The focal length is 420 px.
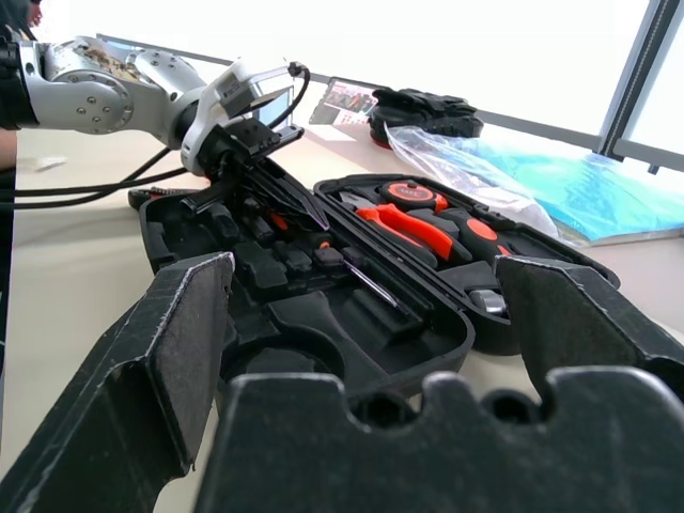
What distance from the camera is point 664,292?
0.355m

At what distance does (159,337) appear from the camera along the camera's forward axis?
0.202 feet

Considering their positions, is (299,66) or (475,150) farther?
(475,150)

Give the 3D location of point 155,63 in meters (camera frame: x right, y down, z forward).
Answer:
(-0.140, -0.143, 0.321)

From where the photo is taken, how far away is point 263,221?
33.1 centimetres

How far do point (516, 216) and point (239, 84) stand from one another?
0.285 meters

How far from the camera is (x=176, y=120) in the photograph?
12.66 inches

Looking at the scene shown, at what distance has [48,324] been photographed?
0.759 ft

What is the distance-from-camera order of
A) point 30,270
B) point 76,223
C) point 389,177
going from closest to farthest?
point 30,270, point 76,223, point 389,177

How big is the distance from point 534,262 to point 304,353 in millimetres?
148

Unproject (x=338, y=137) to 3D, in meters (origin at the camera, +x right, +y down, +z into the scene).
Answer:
(-0.001, -0.201, 0.744)

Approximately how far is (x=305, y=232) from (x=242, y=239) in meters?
0.047

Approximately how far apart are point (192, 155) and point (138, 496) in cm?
28.1

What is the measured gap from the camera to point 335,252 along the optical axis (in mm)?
287

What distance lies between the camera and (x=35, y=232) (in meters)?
0.319

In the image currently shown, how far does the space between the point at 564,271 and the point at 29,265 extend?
32.0 cm

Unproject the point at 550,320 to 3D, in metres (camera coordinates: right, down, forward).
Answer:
(0.040, 0.013, 0.079)

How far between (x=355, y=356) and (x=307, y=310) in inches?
1.55

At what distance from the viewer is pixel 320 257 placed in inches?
11.00

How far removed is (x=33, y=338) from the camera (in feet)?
0.721

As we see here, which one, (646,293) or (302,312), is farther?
(646,293)

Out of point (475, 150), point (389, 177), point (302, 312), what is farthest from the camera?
point (475, 150)

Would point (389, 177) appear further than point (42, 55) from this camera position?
Yes
